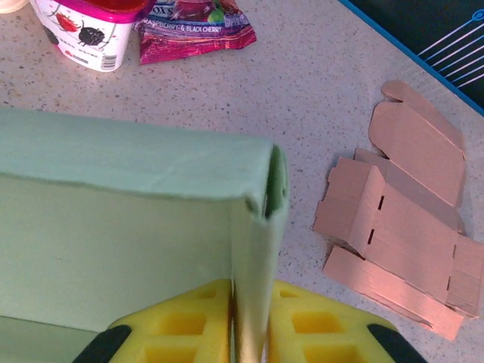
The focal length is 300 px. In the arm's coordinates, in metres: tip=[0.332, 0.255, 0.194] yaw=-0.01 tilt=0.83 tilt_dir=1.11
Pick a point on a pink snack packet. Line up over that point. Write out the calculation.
Pink snack packet: at (180, 28)
Where the gripper would land: (156, 277)
Error right in the picture ≈ 0.001 m
Error up in the picture ≈ 0.222 m
Picture right, in the arm's axes = (cos(yaw), sin(yaw)) = (cos(-0.01), sin(-0.01)) = (1.000, -0.010)
Picture up, in the arm's axes = (-sin(yaw), cos(yaw)) = (0.010, 1.000)
Move = error right · picture right + error up · picture up = 0.001 · (1.000, -0.010) + 0.222 · (0.010, 1.000) = (0.003, 0.222) m
Target = tip + move = (0.332, 0.255) + (0.003, 0.222) = (0.335, 0.477) m
Length of the move = √(0.003² + 0.222²) = 0.222 m
Already lined up (within 0.02 m)? 0.222 ≥ 0.02, so no
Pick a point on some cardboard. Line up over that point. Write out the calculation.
Cardboard: at (390, 206)
Where the gripper would land: (156, 277)
Error right in the picture ≈ 0.276 m
Error up in the picture ≈ 0.078 m
Picture right, in the arm's axes = (cos(yaw), sin(yaw)) = (cos(-0.01), sin(-0.01)) = (1.000, -0.010)
Picture up, in the arm's axes = (-sin(yaw), cos(yaw)) = (0.010, 1.000)
Move = error right · picture right + error up · picture up = 0.276 · (1.000, -0.010) + 0.078 · (0.010, 1.000) = (0.277, 0.075) m
Target = tip + move = (0.332, 0.255) + (0.277, 0.075) = (0.609, 0.330) m
Length of the move = √(0.277² + 0.075²) = 0.287 m
Already lined up (within 0.02 m)? 0.287 ≥ 0.02, so no
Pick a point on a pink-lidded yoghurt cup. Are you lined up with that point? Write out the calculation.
Pink-lidded yoghurt cup: at (89, 30)
Where the gripper would land: (156, 277)
Error right in the picture ≈ -0.068 m
Error up in the picture ≈ 0.170 m
Picture right, in the arm's axes = (cos(yaw), sin(yaw)) = (cos(-0.01), sin(-0.01)) = (1.000, -0.010)
Picture up, in the arm's axes = (-sin(yaw), cos(yaw)) = (0.010, 1.000)
Move = error right · picture right + error up · picture up = -0.068 · (1.000, -0.010) + 0.170 · (0.010, 1.000) = (-0.066, 0.171) m
Target = tip + move = (0.332, 0.255) + (-0.066, 0.171) = (0.266, 0.426) m
Length of the move = √((-0.066)² + 0.171²) = 0.183 m
Lined up (within 0.02 m)? 0.183 ≥ 0.02, so no
